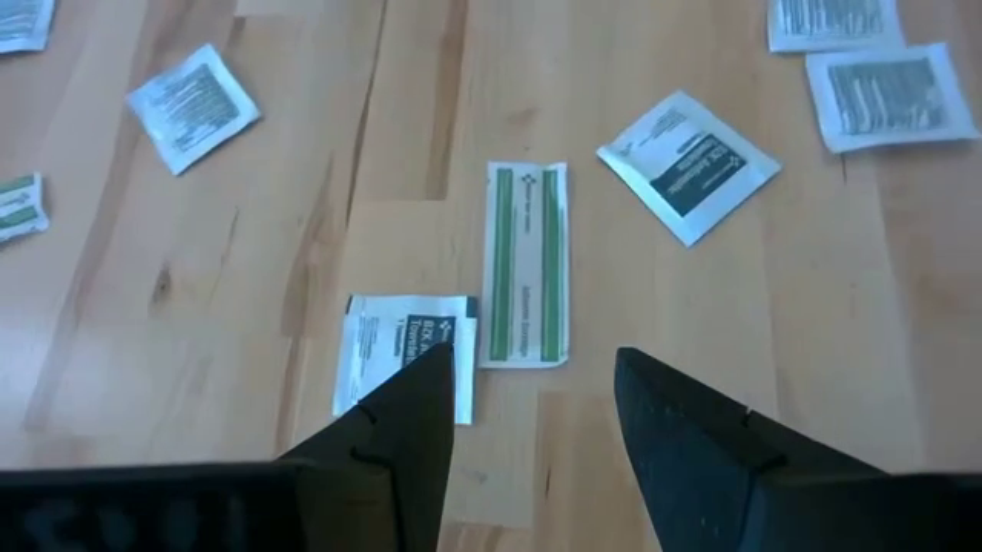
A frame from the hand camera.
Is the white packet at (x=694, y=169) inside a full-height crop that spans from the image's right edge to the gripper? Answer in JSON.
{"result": "yes"}
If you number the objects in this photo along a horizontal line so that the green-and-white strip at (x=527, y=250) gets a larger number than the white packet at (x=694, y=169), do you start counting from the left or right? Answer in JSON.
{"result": "right"}
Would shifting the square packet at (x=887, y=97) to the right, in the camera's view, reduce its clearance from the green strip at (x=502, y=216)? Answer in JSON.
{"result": "no"}
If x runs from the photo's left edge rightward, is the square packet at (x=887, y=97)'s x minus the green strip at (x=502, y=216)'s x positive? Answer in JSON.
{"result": "yes"}
